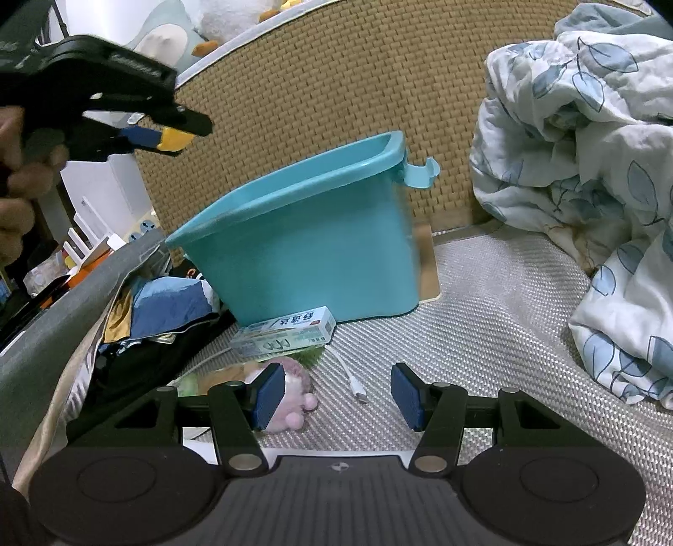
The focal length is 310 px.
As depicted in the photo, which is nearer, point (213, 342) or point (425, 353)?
point (425, 353)

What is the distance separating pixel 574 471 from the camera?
0.041 metres

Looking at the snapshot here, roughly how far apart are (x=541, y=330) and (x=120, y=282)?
59.5cm

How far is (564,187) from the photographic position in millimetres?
224

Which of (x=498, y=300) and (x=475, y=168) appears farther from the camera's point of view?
(x=475, y=168)

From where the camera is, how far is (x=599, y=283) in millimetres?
178

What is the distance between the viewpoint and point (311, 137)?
0.448 m

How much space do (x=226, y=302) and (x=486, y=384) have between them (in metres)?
0.283

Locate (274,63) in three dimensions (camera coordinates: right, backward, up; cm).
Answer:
(-10.0, -39.6, 38.2)

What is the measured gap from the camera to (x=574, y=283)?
0.217 metres

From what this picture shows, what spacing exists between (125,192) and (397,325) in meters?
0.713

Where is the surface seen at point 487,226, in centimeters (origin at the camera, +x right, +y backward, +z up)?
(20.5, -38.4, 9.8)

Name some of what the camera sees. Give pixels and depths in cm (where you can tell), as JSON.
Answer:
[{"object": "white cable", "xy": [351, 377]}, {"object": "toothpaste box", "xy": [285, 334], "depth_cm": 31.1}, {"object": "blue cloth", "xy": [164, 307], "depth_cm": 41.9}, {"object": "pink plush toy", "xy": [294, 389], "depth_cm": 22.5}, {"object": "crumpled floral blanket", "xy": [589, 168], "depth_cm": 17.5}, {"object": "bin", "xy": [311, 253], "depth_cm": 27.8}]

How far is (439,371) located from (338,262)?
0.129 meters

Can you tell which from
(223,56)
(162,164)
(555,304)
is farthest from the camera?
(162,164)

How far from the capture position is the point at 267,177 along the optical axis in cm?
40.2

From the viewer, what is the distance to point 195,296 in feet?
1.425

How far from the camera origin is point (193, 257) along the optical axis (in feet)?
1.012
